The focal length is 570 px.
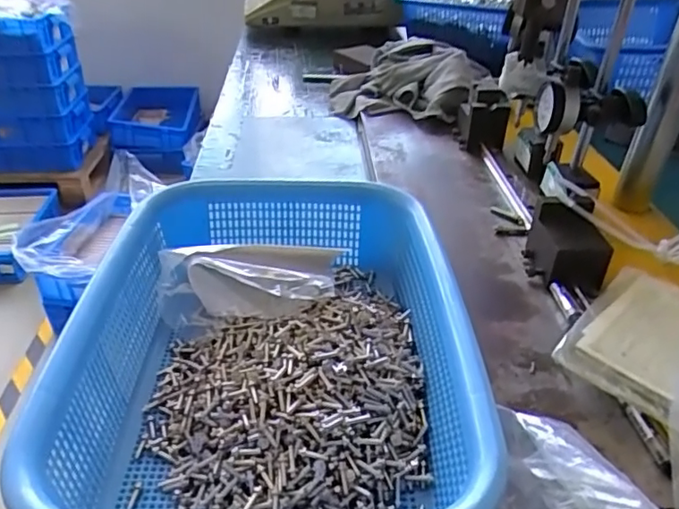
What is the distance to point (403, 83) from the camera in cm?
71.5

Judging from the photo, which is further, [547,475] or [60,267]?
[60,267]

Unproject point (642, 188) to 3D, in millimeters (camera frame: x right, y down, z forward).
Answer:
(269, -59, 516)

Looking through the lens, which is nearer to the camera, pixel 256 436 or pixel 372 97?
pixel 256 436

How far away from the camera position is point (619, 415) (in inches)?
12.99

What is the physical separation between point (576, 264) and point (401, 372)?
16.3 cm

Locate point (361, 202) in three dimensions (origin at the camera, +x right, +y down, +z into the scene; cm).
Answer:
(1.7, -4.0, 43.8)

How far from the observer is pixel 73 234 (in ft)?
4.93

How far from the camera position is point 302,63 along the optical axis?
933mm

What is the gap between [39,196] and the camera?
6.483 ft

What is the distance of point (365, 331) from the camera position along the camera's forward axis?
0.36 meters

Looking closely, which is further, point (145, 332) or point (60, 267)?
point (60, 267)

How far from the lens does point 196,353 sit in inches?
14.29

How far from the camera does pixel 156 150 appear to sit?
88.62 inches

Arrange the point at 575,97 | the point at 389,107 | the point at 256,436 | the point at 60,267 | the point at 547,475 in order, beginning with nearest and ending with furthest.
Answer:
the point at 547,475, the point at 256,436, the point at 575,97, the point at 389,107, the point at 60,267

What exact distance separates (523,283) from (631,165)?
0.17 meters

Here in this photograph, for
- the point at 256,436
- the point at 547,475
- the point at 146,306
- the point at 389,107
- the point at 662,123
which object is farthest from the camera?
the point at 389,107

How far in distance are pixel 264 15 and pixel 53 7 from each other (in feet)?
4.81

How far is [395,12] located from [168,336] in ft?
2.67

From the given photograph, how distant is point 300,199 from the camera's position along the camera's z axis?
0.44 meters

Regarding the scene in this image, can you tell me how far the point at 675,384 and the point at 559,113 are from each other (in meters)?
0.20

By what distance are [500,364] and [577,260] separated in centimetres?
10.6

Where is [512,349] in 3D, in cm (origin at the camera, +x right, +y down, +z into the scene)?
(11.0, 6.0, 37.0)
